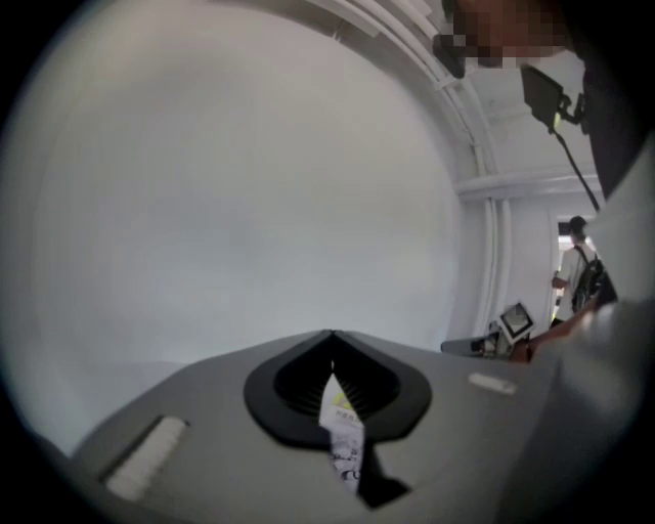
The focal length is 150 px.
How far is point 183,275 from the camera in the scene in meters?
0.329

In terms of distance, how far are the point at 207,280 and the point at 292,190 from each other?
369mm

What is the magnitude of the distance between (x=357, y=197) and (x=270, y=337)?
608mm

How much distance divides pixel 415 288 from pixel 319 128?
939 mm

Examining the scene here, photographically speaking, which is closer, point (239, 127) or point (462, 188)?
point (239, 127)

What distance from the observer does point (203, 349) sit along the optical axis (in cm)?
35.5

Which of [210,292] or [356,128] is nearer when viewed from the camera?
[210,292]

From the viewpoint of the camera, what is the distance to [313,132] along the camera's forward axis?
47.7 cm

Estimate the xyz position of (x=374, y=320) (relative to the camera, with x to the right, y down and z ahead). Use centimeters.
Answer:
(21.7, 28.7, 68.8)

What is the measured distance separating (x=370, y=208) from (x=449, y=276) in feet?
3.604

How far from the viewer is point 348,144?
552 mm

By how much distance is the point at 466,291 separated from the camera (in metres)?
1.413

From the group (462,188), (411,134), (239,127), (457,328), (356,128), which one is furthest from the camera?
(457,328)

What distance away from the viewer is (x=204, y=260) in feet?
1.169

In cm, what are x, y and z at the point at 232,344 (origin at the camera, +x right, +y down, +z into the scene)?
(-29.7, 26.3, 40.3)

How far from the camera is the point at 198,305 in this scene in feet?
1.152

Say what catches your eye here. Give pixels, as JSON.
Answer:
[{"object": "person", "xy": [580, 271]}]

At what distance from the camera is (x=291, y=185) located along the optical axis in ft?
1.508
